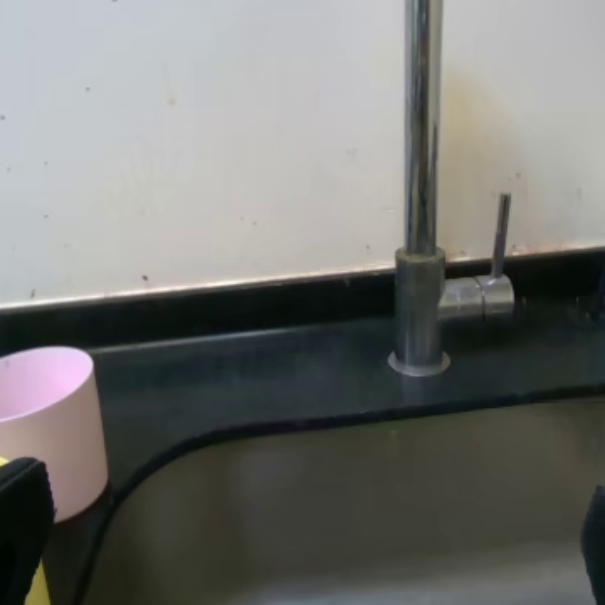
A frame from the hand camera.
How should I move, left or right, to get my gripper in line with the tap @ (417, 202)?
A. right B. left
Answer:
A
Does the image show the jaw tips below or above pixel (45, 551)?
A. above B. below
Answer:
A
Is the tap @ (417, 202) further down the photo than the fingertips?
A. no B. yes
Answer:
A
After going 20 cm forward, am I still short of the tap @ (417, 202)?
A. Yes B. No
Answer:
A
